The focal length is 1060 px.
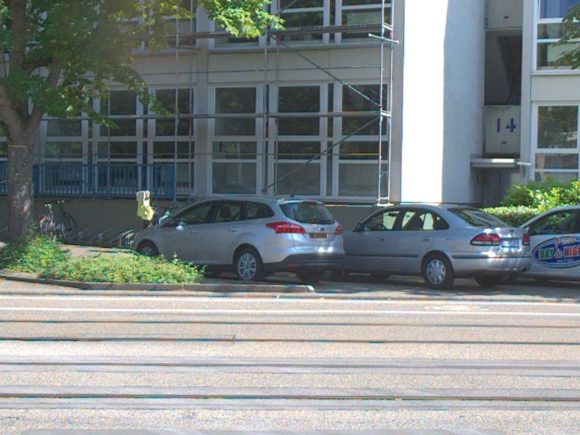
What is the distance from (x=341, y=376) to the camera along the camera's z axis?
29.1ft

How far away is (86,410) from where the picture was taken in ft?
25.1

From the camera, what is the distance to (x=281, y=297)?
16.5m

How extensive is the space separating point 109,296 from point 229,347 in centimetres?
614

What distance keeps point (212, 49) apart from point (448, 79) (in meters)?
6.67

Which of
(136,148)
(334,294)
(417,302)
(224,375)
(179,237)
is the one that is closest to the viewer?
(224,375)

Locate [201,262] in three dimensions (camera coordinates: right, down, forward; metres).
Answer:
(-1.57, 0.76, 18.89)

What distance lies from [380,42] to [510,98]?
10661 millimetres

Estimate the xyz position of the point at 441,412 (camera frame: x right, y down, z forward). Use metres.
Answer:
(1.10, 1.35, 7.64)

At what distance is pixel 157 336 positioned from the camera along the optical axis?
11249 mm

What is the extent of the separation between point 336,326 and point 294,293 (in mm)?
4402

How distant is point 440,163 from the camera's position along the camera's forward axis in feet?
96.1

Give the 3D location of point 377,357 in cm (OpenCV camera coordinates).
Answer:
(83, 126, 993)

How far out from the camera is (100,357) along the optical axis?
387 inches

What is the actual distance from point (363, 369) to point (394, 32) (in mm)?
17945

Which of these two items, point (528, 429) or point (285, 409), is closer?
point (528, 429)

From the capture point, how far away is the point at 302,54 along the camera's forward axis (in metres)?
27.3

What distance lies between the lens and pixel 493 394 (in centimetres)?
827

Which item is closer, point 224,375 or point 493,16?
point 224,375

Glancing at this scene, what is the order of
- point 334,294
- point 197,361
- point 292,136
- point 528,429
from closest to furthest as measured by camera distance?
1. point 528,429
2. point 197,361
3. point 334,294
4. point 292,136

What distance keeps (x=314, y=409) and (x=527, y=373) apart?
2446mm

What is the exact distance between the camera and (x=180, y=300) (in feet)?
51.4

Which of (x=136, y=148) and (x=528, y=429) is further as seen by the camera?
(x=136, y=148)
